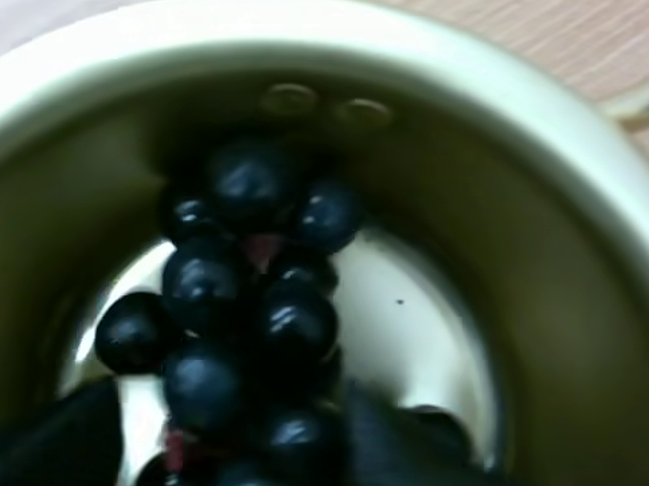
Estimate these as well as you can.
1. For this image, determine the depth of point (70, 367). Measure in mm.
137 millimeters
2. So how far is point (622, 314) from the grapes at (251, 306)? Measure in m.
0.066 meters
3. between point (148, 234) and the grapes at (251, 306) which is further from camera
Point (148, 234)
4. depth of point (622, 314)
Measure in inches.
3.5 inches
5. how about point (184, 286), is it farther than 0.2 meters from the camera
No
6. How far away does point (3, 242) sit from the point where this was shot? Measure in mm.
101 millimeters
